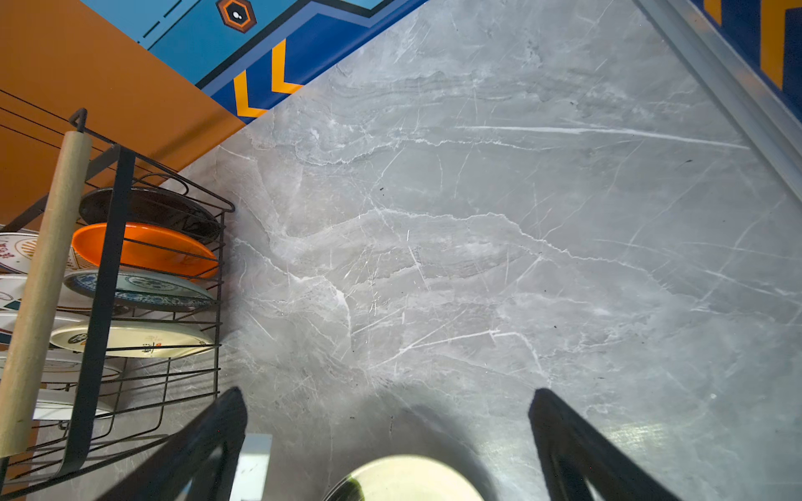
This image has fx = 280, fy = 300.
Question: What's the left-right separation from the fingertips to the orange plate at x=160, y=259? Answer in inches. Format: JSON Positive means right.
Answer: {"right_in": -11.2}

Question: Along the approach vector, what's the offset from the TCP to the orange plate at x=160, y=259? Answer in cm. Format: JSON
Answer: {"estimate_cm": 24.4}

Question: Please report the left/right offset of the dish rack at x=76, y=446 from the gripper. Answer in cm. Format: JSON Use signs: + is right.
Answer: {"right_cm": -25.2}

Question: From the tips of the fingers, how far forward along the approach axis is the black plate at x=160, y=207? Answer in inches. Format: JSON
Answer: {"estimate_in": 10.6}

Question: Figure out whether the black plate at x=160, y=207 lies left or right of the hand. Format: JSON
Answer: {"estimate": "left"}

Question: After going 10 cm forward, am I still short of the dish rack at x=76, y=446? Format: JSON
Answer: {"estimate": false}

